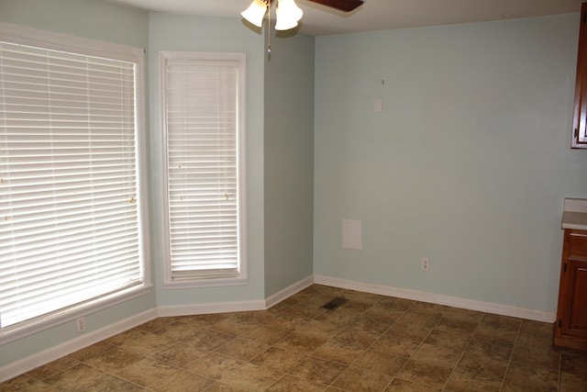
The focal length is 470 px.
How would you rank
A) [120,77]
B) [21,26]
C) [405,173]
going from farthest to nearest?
[405,173], [120,77], [21,26]

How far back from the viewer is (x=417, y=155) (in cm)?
445

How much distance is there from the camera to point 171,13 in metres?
3.82

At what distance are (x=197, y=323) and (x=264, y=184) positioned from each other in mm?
1321

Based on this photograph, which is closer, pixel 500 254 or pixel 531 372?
pixel 531 372

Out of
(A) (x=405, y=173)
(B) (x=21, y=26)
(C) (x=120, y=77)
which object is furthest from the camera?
(A) (x=405, y=173)

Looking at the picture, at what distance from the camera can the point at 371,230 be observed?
187 inches

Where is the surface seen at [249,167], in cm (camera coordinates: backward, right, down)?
(-416, -39, -25)

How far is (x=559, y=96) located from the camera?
151 inches

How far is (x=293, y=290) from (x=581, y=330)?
248cm

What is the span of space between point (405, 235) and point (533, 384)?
1.81m

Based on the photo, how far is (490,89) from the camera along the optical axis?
161 inches

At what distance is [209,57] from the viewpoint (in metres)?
3.94

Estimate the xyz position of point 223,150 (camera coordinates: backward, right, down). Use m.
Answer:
(-4.10, -0.61, -0.40)

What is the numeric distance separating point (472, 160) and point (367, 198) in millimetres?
1072

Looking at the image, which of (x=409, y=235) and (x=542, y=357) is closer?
(x=542, y=357)

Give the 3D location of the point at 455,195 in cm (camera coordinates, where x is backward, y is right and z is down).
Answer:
(-431, 148, -1)

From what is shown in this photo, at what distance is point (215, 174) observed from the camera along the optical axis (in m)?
4.11

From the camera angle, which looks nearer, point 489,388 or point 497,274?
point 489,388

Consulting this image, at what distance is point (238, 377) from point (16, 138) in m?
2.11

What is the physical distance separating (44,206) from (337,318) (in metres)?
2.50

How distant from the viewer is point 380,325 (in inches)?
157

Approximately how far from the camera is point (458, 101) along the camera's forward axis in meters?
4.22
